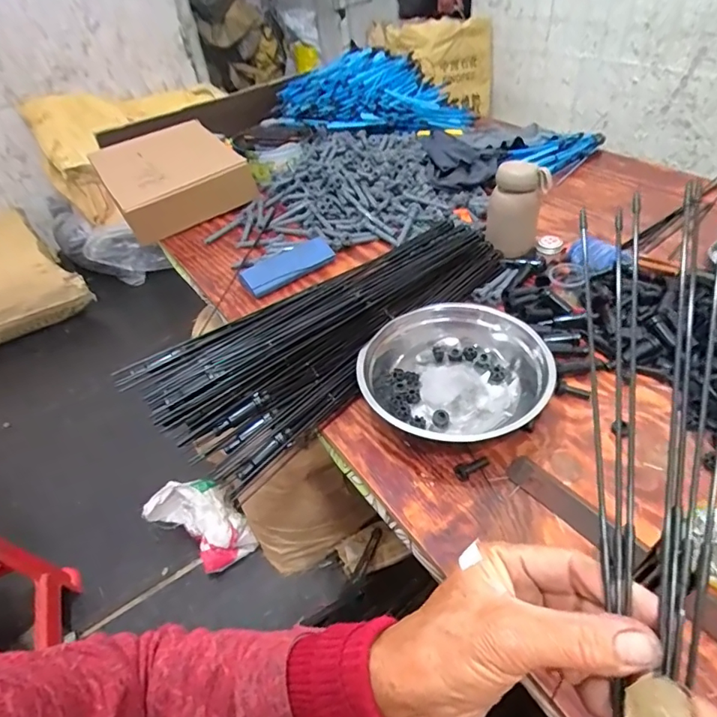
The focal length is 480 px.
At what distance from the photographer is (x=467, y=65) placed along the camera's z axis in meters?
2.179

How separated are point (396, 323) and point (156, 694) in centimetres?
46.5

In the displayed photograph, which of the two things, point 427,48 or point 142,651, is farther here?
point 427,48

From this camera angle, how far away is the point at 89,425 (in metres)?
1.700

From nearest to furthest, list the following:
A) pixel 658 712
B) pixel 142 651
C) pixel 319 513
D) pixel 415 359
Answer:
pixel 658 712 → pixel 142 651 → pixel 415 359 → pixel 319 513

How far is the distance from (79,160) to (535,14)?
193.7 cm

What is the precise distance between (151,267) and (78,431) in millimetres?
910

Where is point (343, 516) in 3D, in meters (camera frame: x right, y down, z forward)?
(-0.034, 0.369, 1.132)

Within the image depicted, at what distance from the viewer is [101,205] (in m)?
2.110

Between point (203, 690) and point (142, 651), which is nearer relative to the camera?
point (203, 690)

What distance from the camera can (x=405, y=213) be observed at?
2.961 ft

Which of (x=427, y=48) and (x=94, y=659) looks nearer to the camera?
(x=94, y=659)

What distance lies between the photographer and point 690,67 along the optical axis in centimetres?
162.8

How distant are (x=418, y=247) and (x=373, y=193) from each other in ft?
0.834

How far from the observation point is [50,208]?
92.17 inches

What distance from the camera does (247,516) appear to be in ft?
3.984

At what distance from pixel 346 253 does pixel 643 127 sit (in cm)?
158.3

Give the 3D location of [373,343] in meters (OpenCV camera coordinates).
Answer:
(0.020, -0.019, 0.630)

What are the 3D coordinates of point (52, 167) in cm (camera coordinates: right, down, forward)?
(-128.9, -80.3, 203.6)

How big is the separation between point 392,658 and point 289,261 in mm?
698

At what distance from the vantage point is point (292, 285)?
32.26 inches

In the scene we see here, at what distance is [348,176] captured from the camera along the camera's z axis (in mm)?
988

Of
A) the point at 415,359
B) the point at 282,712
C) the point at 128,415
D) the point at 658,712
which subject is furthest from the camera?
the point at 128,415
